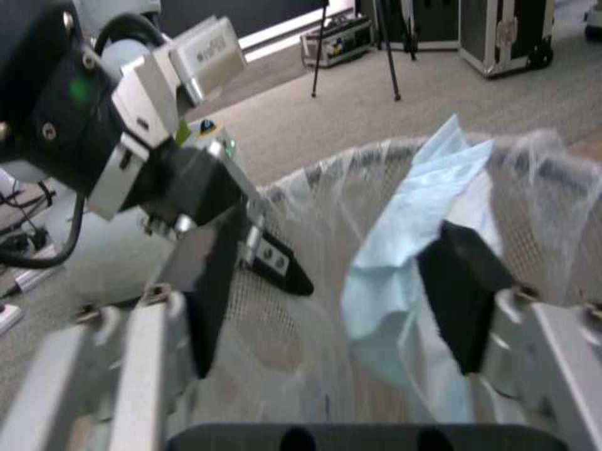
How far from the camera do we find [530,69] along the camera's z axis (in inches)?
51.46
